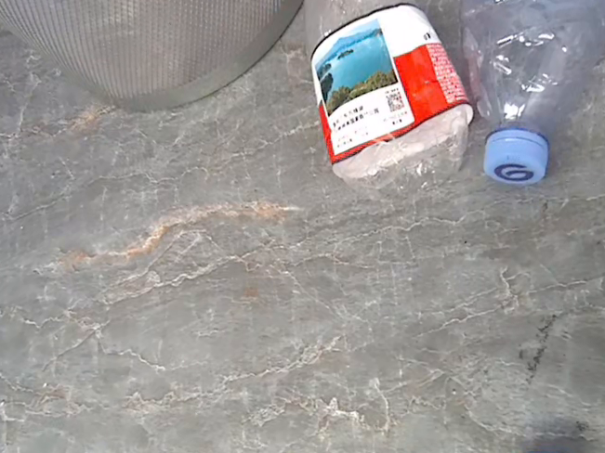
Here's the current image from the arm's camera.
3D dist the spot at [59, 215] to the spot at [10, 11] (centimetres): 13.2
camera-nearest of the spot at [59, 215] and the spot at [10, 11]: spot at [10, 11]
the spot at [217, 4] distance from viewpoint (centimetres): 38.6
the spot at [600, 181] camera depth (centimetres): 32.3
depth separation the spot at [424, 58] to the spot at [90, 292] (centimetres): 6.7
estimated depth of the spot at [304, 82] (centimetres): 41.6
